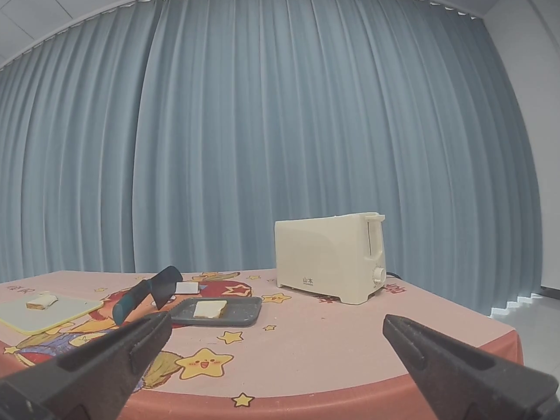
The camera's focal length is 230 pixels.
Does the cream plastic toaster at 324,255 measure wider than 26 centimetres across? No
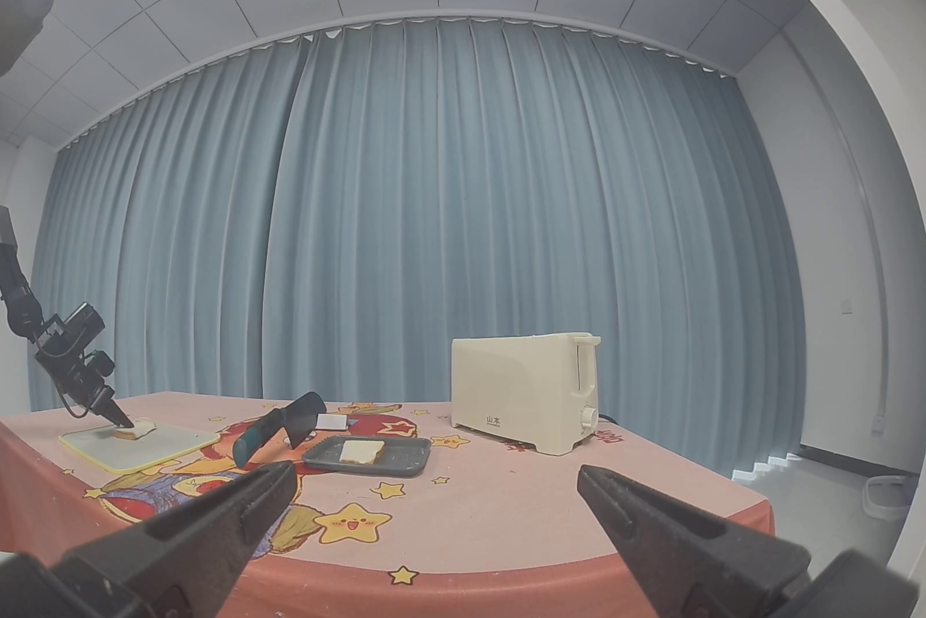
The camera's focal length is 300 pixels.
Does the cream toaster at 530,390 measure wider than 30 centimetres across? No
